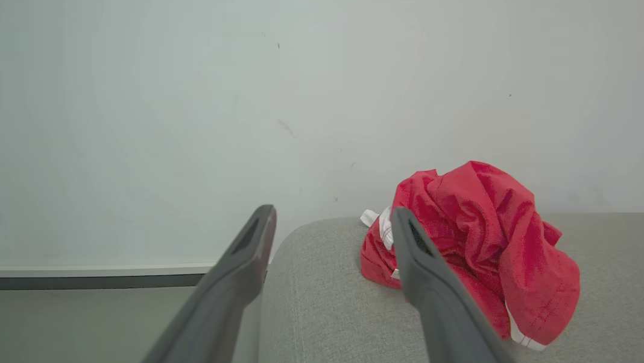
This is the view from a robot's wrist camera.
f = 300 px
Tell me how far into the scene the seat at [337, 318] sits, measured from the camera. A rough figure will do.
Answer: Relative to the camera, the seat at [337, 318] sits at a depth of 30 centimeters.
